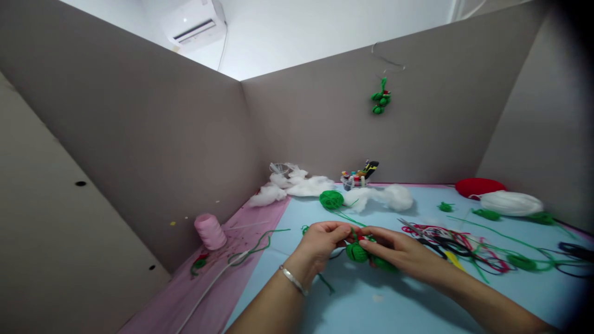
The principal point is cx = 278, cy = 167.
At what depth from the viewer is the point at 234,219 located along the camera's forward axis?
471 millimetres

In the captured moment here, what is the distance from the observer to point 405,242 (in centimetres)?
21.4

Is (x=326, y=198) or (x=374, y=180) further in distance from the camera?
(x=374, y=180)

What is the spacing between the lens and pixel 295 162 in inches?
26.11

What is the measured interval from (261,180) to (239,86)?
20.63 inches

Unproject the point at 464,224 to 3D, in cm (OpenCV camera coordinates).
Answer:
(44.4, 18.2, 34.9)

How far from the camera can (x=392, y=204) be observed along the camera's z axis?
0.407 metres

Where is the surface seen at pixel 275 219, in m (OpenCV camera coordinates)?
(-0.007, 0.213, 0.447)

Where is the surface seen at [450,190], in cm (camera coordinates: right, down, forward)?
(59.1, 10.8, 50.1)

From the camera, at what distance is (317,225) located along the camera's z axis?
0.907 feet

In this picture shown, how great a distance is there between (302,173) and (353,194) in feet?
0.801

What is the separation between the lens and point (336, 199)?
0.442 m

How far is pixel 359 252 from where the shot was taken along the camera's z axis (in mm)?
237

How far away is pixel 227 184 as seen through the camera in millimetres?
668

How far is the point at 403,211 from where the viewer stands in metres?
0.408

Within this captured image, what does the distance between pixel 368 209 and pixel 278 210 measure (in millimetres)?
279

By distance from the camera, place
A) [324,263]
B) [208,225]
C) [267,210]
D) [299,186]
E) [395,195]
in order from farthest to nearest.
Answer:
[299,186]
[267,210]
[395,195]
[208,225]
[324,263]

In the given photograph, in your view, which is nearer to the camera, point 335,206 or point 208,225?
point 208,225

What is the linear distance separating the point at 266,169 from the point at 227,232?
0.360 metres

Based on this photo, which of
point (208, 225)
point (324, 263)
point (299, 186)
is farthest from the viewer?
point (299, 186)

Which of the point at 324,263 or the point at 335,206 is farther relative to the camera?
the point at 335,206

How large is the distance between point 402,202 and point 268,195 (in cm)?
38.8

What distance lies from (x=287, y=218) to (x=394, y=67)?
667 mm
